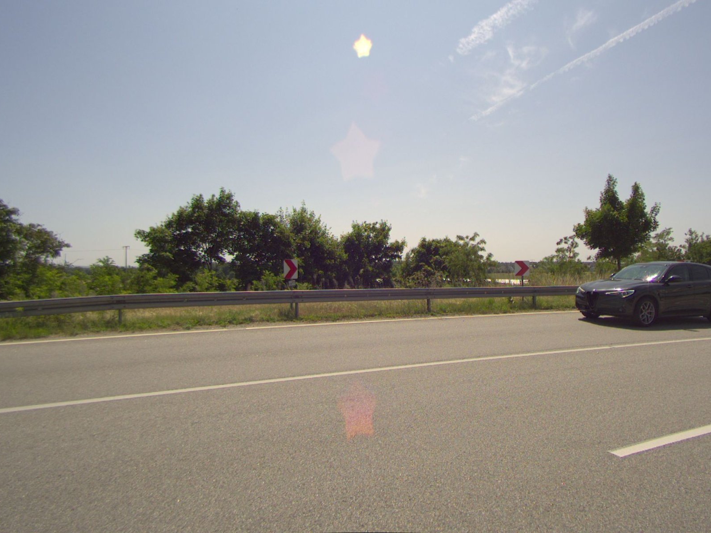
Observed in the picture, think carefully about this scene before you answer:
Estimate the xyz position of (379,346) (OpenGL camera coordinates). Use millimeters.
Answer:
(434, -1372, -7760)

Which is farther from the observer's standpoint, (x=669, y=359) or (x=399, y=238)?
(x=399, y=238)

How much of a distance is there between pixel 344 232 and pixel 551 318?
23.1m

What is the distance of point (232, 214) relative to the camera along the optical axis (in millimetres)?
28517

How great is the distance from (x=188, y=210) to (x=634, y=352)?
82.6 feet

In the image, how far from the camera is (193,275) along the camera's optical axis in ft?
92.2

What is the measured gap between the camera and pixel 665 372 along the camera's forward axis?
238 inches

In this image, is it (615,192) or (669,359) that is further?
(615,192)

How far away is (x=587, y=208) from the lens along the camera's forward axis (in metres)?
27.6

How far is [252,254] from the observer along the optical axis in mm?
28563

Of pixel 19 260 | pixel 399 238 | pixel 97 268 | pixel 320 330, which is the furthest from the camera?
pixel 399 238

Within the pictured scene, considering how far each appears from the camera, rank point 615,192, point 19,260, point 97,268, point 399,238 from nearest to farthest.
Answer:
point 19,260 < point 97,268 < point 615,192 < point 399,238

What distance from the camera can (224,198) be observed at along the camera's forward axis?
28224mm

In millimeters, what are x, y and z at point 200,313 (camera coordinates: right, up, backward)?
(-3735, -1087, -10727)

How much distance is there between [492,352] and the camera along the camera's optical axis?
7253 millimetres

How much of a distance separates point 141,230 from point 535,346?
23666 millimetres

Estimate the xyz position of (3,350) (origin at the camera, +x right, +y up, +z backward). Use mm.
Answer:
(-5390, -1237, -6944)

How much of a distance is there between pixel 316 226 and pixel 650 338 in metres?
24.3

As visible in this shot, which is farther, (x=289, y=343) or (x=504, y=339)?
(x=504, y=339)

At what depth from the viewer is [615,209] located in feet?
88.9

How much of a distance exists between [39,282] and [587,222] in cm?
2971

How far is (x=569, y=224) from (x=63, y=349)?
99.4 ft

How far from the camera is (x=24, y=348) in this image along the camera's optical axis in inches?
286
